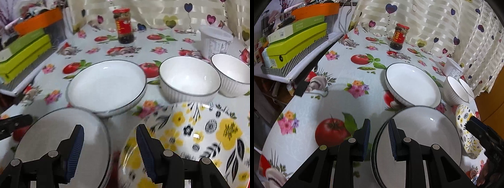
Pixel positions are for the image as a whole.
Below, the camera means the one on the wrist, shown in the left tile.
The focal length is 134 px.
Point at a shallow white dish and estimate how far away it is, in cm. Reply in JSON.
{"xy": [107, 87], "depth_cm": 31.4}
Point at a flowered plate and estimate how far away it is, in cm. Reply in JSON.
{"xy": [195, 147], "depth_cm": 15.5}
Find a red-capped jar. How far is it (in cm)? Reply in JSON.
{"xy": [124, 26], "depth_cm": 44.3}
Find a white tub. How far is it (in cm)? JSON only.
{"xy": [215, 41], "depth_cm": 25.6}
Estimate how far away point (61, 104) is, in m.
0.305
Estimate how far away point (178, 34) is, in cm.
49.1
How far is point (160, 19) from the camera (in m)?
0.516
